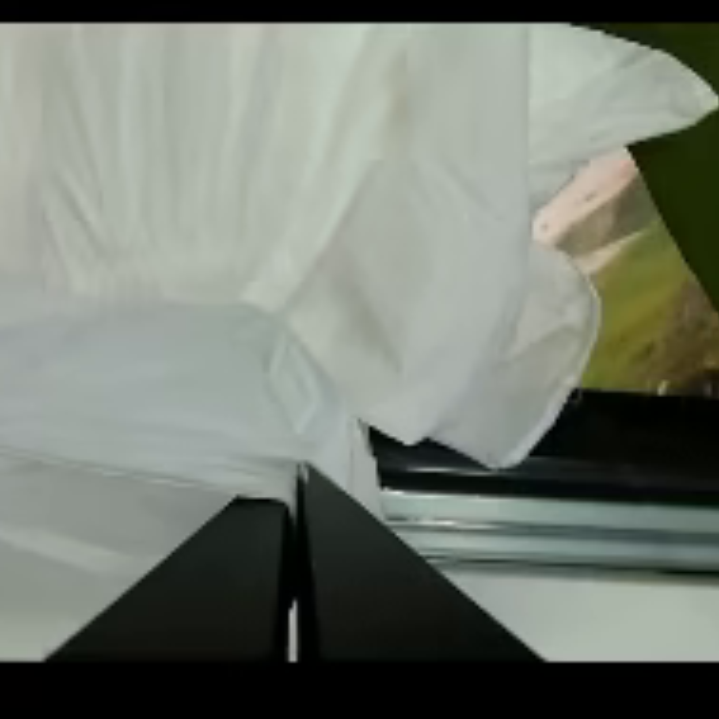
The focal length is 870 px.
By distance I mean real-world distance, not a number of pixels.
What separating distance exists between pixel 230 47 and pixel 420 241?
0.378ft

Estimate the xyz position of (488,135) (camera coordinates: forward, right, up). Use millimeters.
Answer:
(383, 55, 96)

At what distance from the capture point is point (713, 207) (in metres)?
0.49

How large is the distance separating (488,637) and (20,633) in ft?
1.23

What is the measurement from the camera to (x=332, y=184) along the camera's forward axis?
0.39 meters

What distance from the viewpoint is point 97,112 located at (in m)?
0.38

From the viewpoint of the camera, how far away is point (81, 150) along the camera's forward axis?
37.8cm

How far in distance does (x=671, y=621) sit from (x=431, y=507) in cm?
16.0

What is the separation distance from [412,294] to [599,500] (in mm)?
206

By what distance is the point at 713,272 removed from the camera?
50.2 cm

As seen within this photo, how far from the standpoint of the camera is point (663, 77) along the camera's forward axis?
0.46 meters

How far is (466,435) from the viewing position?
44.4 cm

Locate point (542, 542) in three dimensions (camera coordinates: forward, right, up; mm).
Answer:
(512, 106, -106)

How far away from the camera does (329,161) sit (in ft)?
1.28

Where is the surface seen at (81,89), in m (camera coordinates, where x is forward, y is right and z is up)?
(0.375, -0.121, 0.118)

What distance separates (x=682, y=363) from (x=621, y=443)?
0.06m

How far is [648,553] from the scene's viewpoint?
0.52 m

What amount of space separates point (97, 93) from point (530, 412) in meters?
0.27
